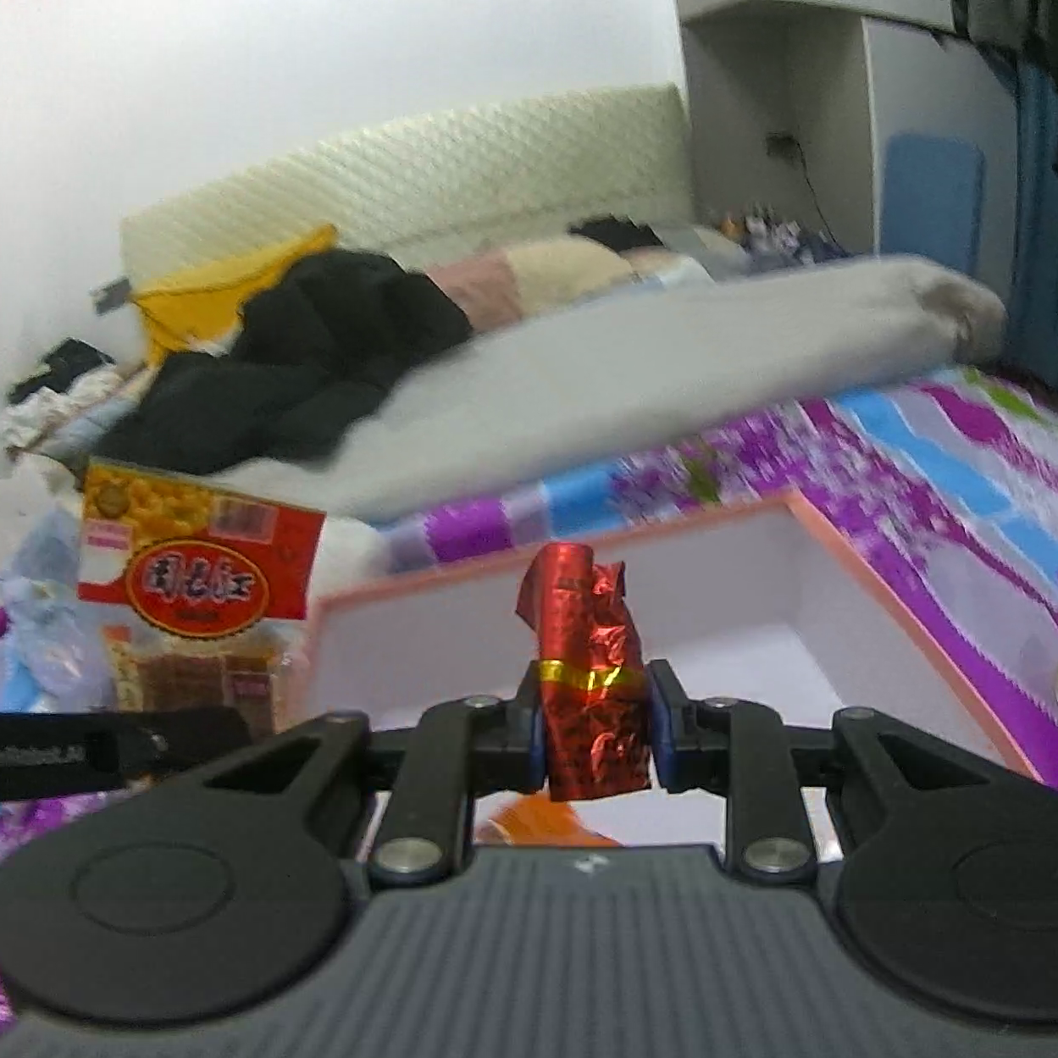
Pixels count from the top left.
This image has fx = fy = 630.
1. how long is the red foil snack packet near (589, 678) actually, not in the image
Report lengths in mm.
51
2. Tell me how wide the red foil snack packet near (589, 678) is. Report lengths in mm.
20
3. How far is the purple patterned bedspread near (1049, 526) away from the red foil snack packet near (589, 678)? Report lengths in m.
0.600
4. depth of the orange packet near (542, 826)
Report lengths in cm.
32.2
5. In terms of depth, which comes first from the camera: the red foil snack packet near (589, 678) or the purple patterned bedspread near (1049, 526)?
red foil snack packet
